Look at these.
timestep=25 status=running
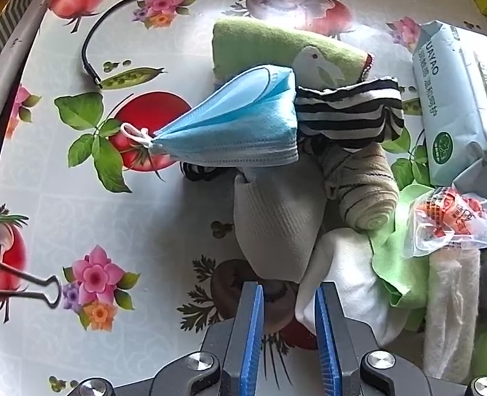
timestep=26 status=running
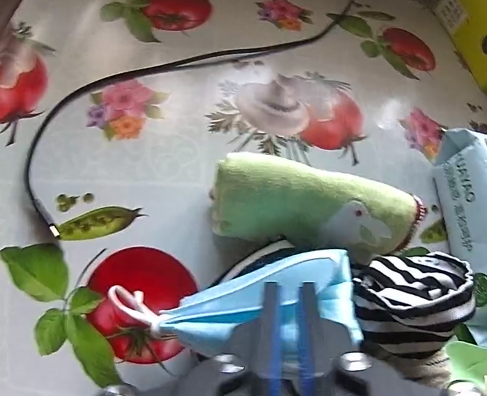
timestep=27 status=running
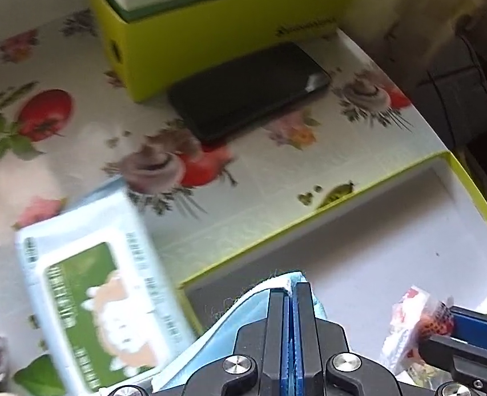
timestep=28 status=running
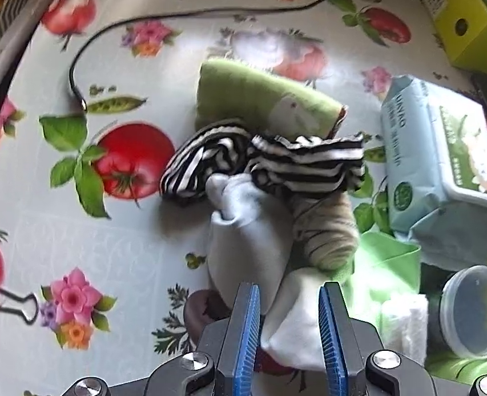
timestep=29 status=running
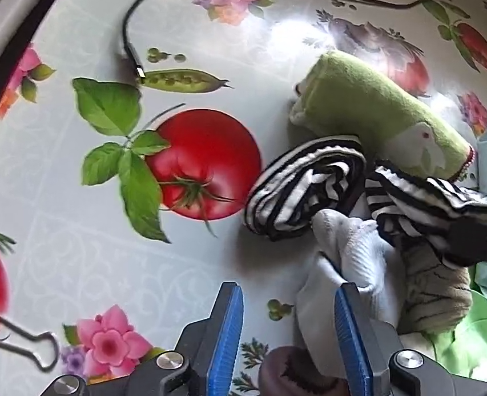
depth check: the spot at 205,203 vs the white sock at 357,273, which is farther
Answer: spot at 205,203
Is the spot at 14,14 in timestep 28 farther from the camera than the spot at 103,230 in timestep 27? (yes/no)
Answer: Yes
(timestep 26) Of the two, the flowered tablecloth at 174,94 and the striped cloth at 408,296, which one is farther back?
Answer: flowered tablecloth
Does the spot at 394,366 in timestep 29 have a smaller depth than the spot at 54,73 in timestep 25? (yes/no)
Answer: Yes
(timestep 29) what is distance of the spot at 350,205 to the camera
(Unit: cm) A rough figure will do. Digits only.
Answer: 20
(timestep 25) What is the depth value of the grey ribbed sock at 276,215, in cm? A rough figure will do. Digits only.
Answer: 19
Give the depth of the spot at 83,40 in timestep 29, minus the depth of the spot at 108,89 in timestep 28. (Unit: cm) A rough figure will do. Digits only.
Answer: -9
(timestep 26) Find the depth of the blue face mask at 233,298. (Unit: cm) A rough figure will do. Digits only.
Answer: 15
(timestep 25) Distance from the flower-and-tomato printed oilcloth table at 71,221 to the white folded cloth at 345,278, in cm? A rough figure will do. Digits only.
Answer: 19
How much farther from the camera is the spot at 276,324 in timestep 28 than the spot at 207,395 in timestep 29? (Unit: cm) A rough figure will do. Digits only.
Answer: 14
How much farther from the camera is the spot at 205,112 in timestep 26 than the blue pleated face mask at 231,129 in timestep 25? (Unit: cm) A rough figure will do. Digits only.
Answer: 7
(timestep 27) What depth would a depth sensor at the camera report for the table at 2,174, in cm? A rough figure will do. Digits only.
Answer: 28
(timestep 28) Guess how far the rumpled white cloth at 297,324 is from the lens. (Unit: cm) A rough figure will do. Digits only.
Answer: 20
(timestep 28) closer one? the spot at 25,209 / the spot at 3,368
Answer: spot at 3,368
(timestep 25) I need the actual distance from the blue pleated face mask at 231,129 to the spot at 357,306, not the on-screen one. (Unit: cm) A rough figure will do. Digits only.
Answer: 12
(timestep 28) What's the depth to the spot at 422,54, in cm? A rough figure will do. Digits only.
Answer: 38
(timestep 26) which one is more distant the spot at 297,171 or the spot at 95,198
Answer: spot at 95,198
